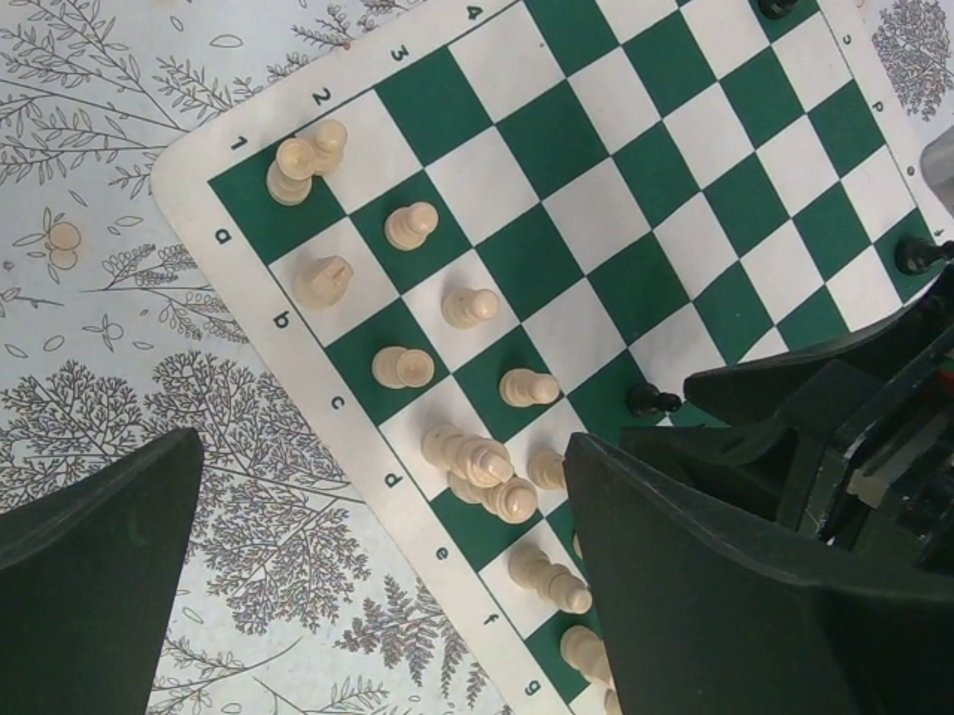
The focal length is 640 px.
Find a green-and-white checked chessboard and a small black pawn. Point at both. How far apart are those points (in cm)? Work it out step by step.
Green-and-white checked chessboard: at (653, 148), depth ≈ 28.3 cm
Small black pawn: at (649, 402), depth ≈ 27.5 cm
Difference in the image plane ≈ 11.3 cm
Depth difference = 28.3 - 27.5 = 0.8 cm
Total distance = √(difference in the image plane² + depth difference²) = √(11.3² + 0.8²) = 11.3 cm
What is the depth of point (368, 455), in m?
0.25
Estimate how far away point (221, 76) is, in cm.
23.5
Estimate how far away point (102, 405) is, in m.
0.23
